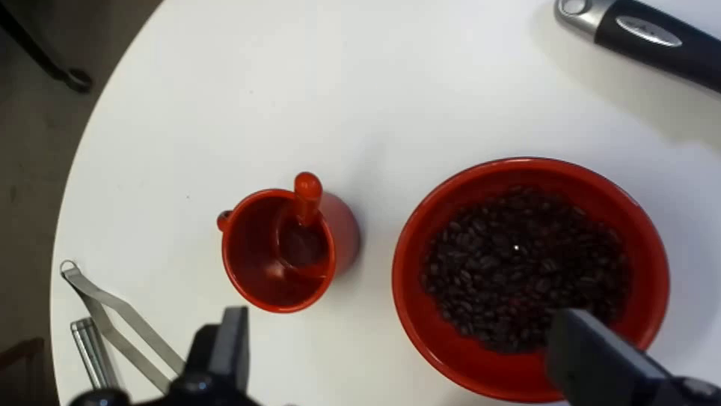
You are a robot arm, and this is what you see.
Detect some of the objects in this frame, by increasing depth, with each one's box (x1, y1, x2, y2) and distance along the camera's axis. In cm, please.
- red bowl: [392, 158, 669, 402], 40.5 cm
- coffee bean: [420, 185, 631, 354], 41.3 cm
- red cup: [217, 173, 360, 313], 47.2 cm

